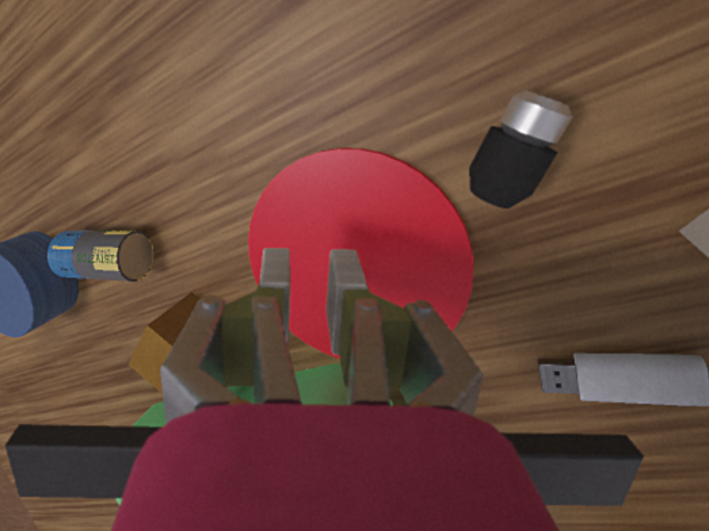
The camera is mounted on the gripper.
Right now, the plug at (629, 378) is 115 mm from the gripper tips.
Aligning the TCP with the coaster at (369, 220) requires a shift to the right.
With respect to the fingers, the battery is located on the left.
